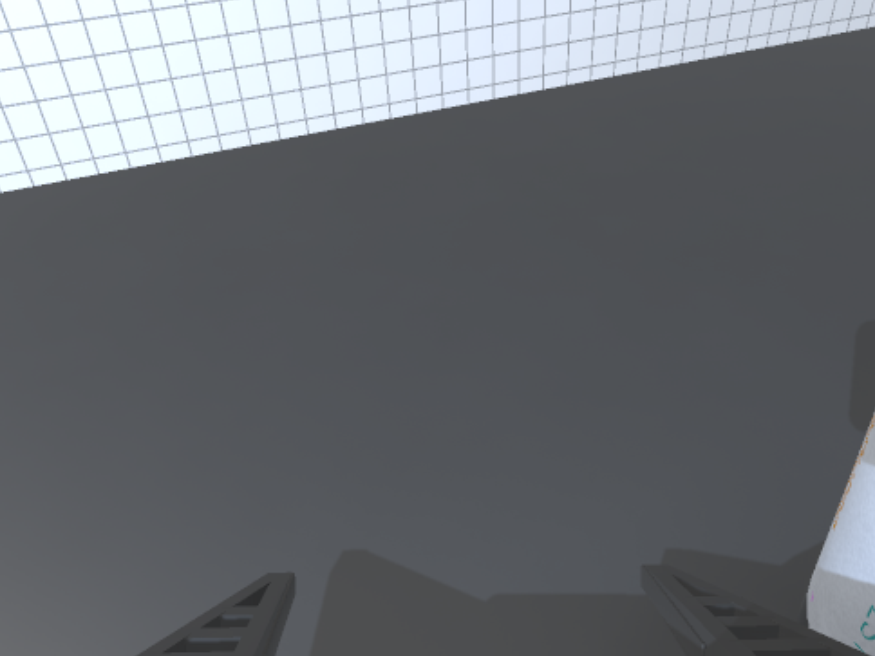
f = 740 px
1. Where do I need to move, side to side and up and down, to be pointing at the point at (707, 394)?
Aiming the tool tip at the point at (707, 394) without moving forward requires 7.4 centimeters to the right and 2.7 centimeters up.
2. What distance separates the point at (170, 615) from the camera?
The photo places the point at (170, 615) at a depth of 16.7 centimeters.
3. Relative to my fingertips, how far to the side is the point at (132, 492)?
Seen from the wrist camera, the point at (132, 492) is offset from the fingertips by 8.7 centimeters to the left.
4. depth of the point at (132, 492)
The photo places the point at (132, 492) at a depth of 20.0 centimeters.
5. The gripper must shift which way to line up with the point at (170, 615), left or right?
Relative to my fingers, the point at (170, 615) is on my left.
6. What forward advance puts the fingertips level with the point at (707, 394)?
Along where the gripper points, the separation between its tips and the point at (707, 394) is 6.4 centimeters.
7. on the wrist cam picture how far up or down is the point at (132, 492) from where the fingers aim
To bring the jaws onto the point at (132, 492) vertically in the wrist view, the gripper should travel 0.3 centimeters up.
